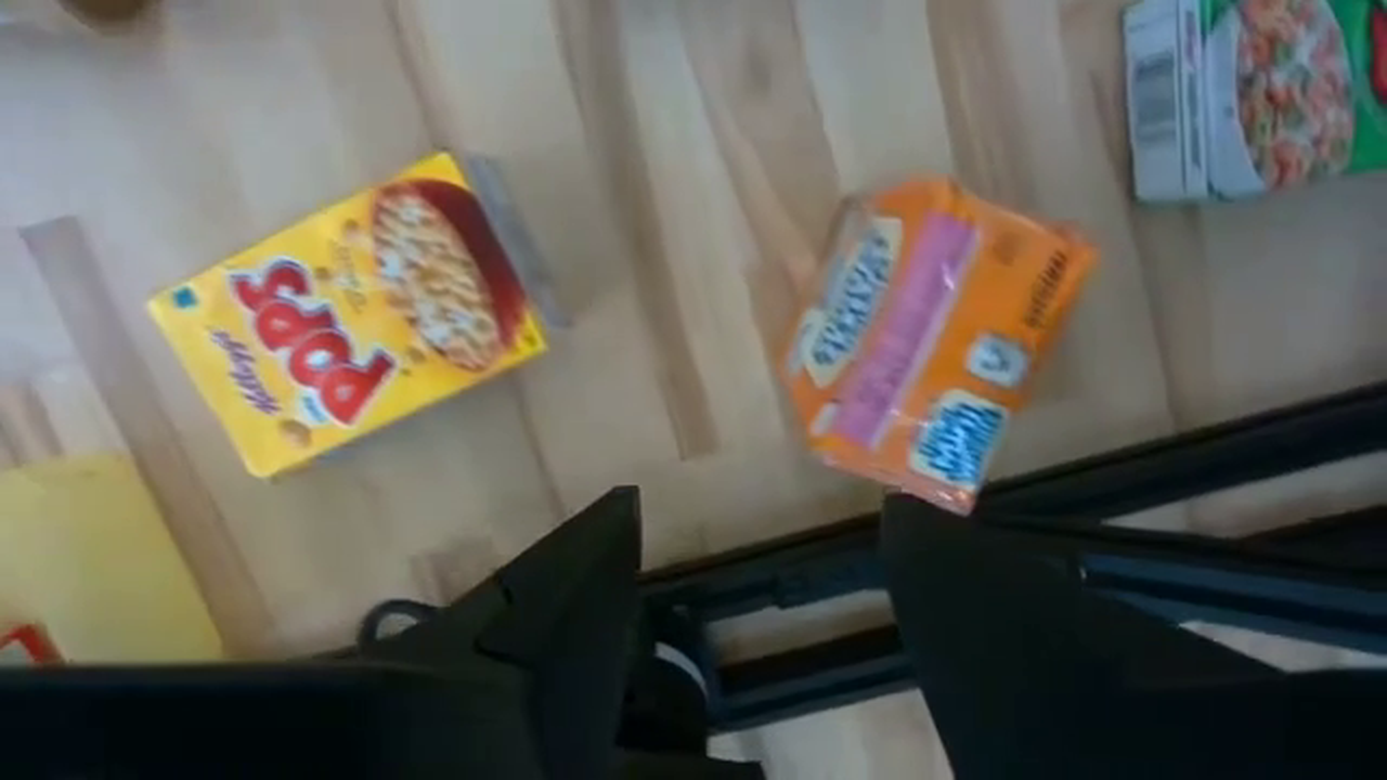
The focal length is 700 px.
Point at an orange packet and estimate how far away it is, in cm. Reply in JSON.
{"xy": [937, 341], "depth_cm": 15.4}
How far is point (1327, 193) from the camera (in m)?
0.270
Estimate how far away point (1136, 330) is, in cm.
28.2
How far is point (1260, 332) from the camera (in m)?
0.283
